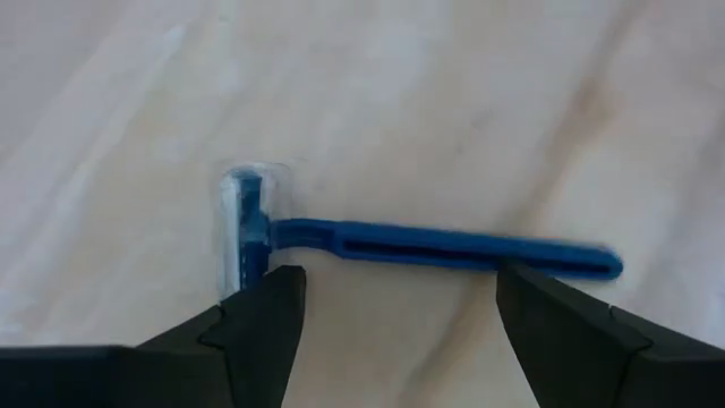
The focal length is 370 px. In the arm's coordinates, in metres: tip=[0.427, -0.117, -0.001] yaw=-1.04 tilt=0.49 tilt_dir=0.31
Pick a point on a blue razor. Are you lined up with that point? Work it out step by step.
Blue razor: pixel (431, 246)
Where the gripper would land: (398, 271)
Gap right in the image ≈ 0.009 m
Gap up in the image ≈ 0.007 m
Image right, in the arm's axes = (cos(yaw), sin(yaw)) = (cos(-1.04), sin(-1.04)) = (0.506, -0.862)
Image up, in the arm's axes = (-sin(yaw), cos(yaw)) = (0.862, 0.506)
Move = gap right × image right + gap up × image up = 0.009 × (0.506, -0.862) + 0.007 × (0.862, 0.506) = (0.011, -0.004) m
Target = tip + move = (0.427, -0.117) + (0.011, -0.004) = (0.438, -0.121) m
Length of the move = √(0.011² + (-0.004)²) = 0.012 m
Lined up (within 0.02 m)? 0.012 < 0.02, so yes
